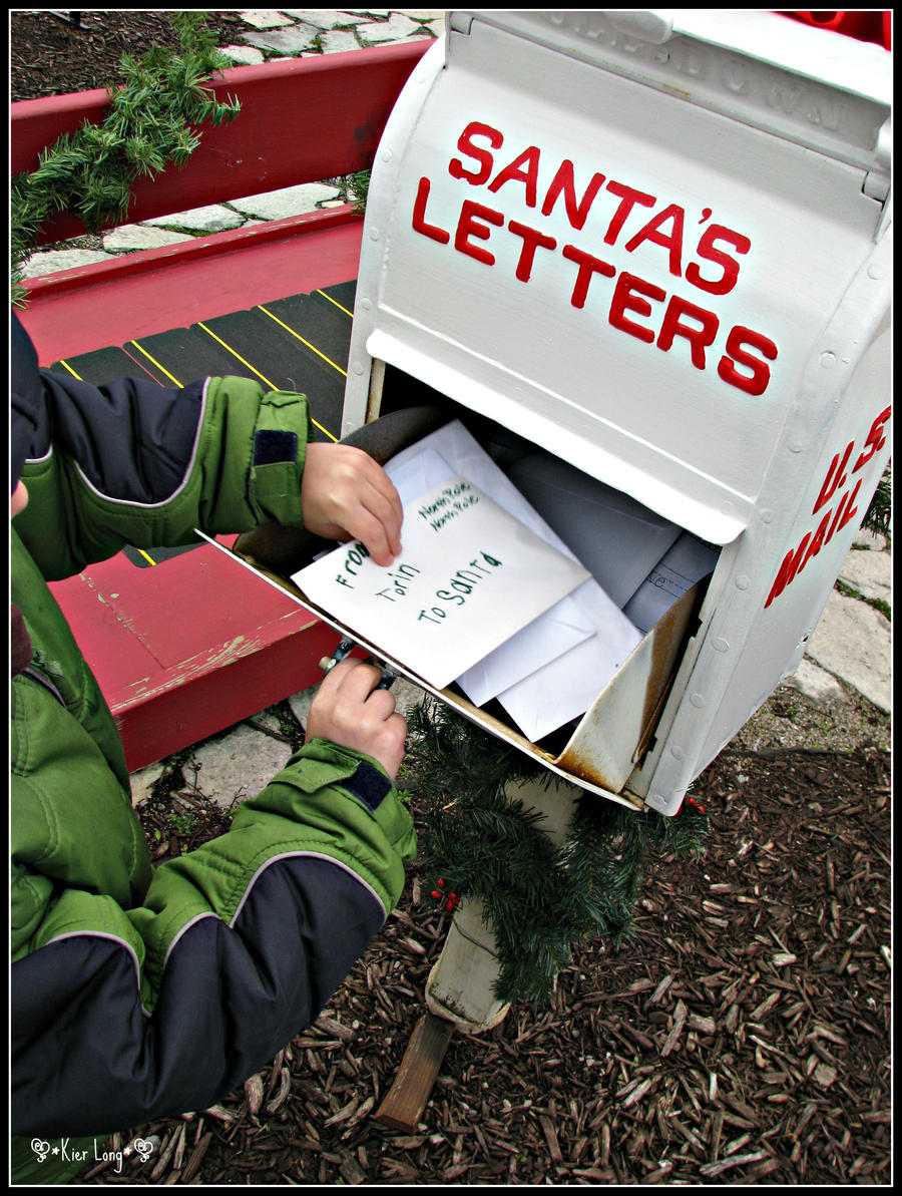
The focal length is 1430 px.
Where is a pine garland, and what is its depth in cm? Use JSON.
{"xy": [525, 855], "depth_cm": 103.7}
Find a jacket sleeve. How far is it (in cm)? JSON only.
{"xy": [205, 954], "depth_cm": 80.8}
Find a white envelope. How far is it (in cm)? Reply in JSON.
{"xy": [553, 638], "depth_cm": 91.5}
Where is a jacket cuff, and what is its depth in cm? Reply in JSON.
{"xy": [357, 787], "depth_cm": 85.7}
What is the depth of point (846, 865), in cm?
144.2
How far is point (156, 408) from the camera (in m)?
0.960
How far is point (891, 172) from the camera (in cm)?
74.4
